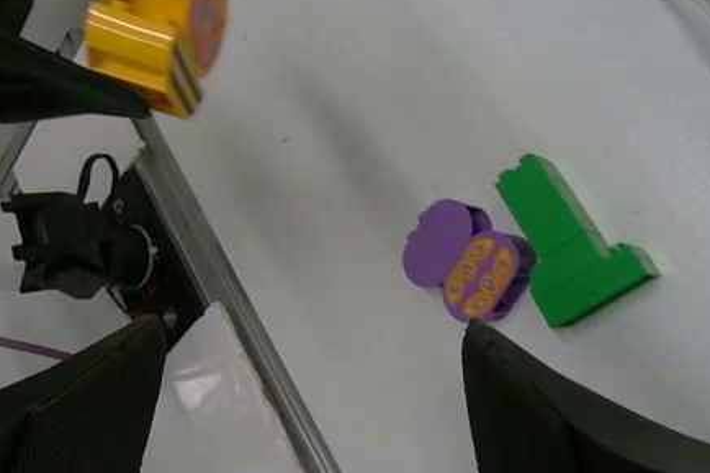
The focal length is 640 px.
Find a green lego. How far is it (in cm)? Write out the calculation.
Position in the image: (579, 275)
Edge pixels: (520, 160), (606, 304)
Size in pixels = sqrt((606 - 520)^2 + (304 - 160)^2) = 168 px
True size: about 10.0 cm
Depth = focal length * true size / size in pixels = 640 * 10.0 / 168 = 38.1 cm
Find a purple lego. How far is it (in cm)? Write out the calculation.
Position in the image: (481, 265)
Edge pixels: (416, 227), (517, 297)
Size in pixels = sqrt((517 - 416)^2 + (297 - 227)^2) = 123 px
True size: about 8.1 cm
Depth = focal length * true size / size in pixels = 640 * 8.1 / 123 = 42.1 cm
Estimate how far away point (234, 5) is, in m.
0.612
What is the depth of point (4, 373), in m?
0.867
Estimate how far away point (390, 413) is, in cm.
48.3
